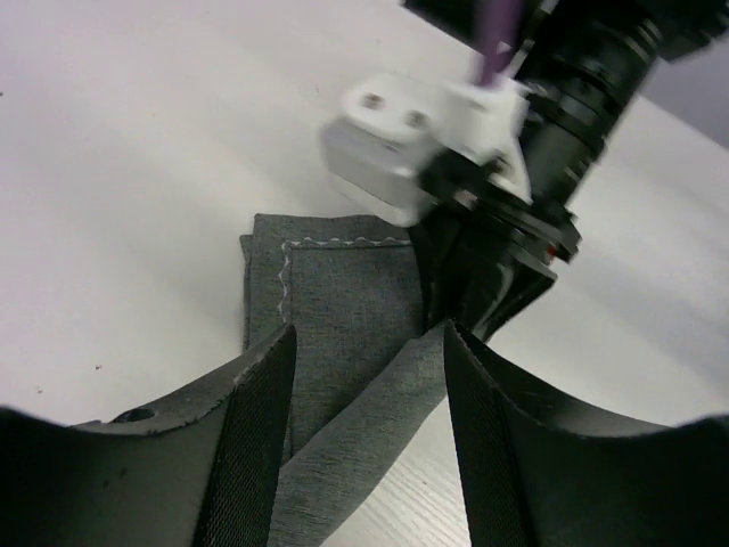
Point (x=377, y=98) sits 15.1 centimeters from the camera.
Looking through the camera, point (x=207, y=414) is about 7.7 centimeters away.
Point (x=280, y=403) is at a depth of 12.6 centimeters.
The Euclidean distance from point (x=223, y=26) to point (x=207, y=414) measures 44.2 centimeters.
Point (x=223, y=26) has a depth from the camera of 41.7 centimeters.
